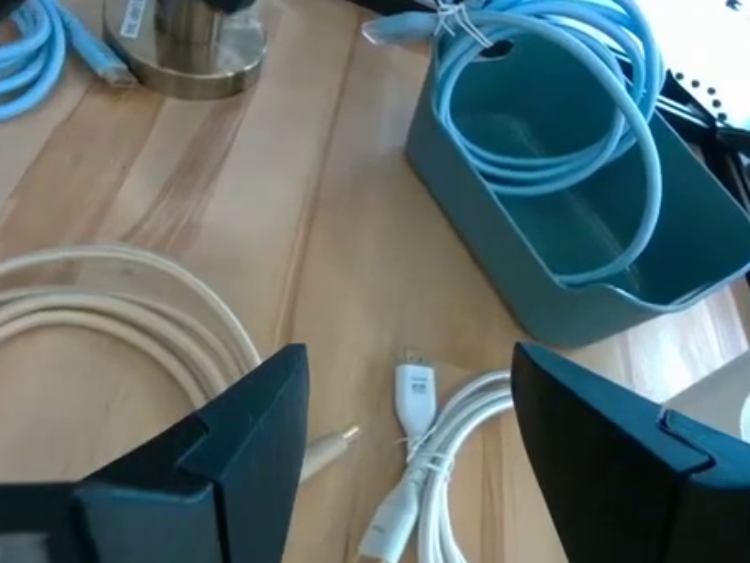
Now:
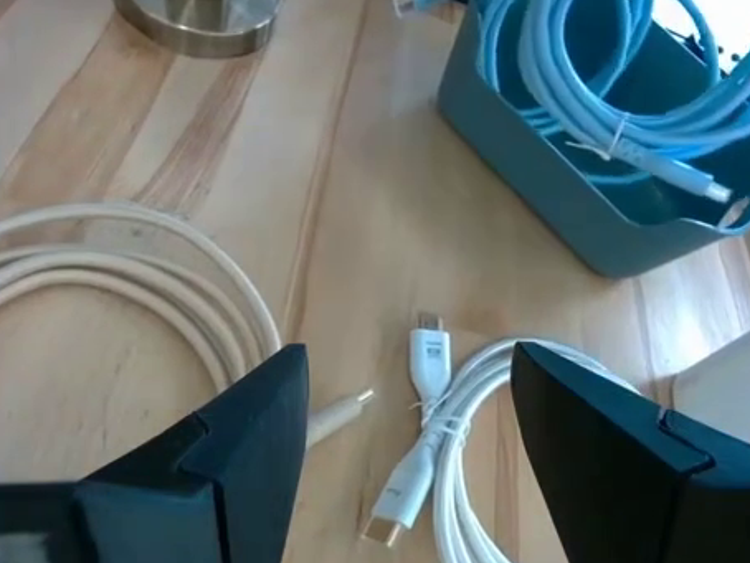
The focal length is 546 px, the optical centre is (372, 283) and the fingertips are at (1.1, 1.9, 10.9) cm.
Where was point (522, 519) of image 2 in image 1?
[507, 557]
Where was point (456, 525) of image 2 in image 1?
[441, 562]
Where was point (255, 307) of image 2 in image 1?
[240, 342]
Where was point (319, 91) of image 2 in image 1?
[306, 132]
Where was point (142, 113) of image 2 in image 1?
[133, 154]
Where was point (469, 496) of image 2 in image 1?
[454, 532]
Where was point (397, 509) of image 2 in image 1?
[382, 547]
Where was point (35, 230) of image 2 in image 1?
[25, 272]
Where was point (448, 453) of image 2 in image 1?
[433, 489]
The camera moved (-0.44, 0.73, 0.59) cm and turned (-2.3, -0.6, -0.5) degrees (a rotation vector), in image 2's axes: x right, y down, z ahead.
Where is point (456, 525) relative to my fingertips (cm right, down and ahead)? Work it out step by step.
Same point in image 1: (441, 562)
Lens distortion: small
Corrected for the turn = (441, 562) rotated by (2.3, 0.6, 0.5) degrees = (443, 536)
Parallax in x = 443 - 456 = -13 px
Pixels from centre = 443 - 372 = 71 px
Depth = (focal length * move right - pixels from centre * move ahead) / parallax = (546 * (-0.44) - 71 * 0.59) / (-13) = (-240.24 - 41.89) / (-13) = -282.13 / (-13) = 21.7 cm
Right of the camera = (x - centre x) * depth / focal length = (456 - 372) * 21.7 / 546 = 3.3 cm
Down from the camera = (y - centre y) * depth / focal length = (525 - 283) * 21.7 / 546 = 9.6 cm
Offset = (right, down, depth) - fingertips = (3.3, 9.6, 21.7) - (1.1, 1.9, 10.9) = (2.2, 7.7, 10.8) cm
If I closed now, would that point be between the fingertips? no
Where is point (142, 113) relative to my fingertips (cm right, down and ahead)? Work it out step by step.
Same point in image 1: (133, 154)
Lens distortion: small, but the shift is too small to rely on once the turn is undone
Depth by eye ≈ 27.9 cm
Right of the camera = (x - centre x) * depth / focal length = (142 - 372) * 27.9 / 546 = -11.8 cm
Down from the camera = (y - centre y) * depth / focal length = (113 - 283) * 27.9 / 546 = -8.7 cm
Offset = (right, down, depth) - fingertips = (-11.8, -8.7, 27.9) - (1.1, 1.9, 10.9) = (-12.9, -10.6, 17.0) cm
If I closed now, would that point be between the fingertips? no
